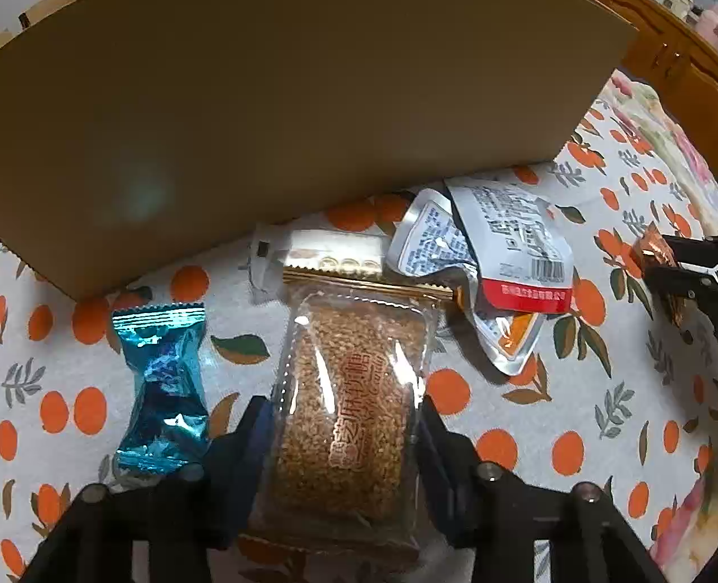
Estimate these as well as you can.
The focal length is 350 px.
Query: In this picture, how far from the camera is pixel 292,179? Use centimetres. Number only.
Result: 13
Query: In this picture, how far from the camera is the orange-print cloth located at 545,449? Use centimetres. Number only.
Result: 13
Query: In this picture, how far from the camera is pixel 116,194? Use centimetres. Number only.
Result: 9
Query: In this picture, how far from the camera is pixel 331,150? Use centimetres. Number only.
Result: 13
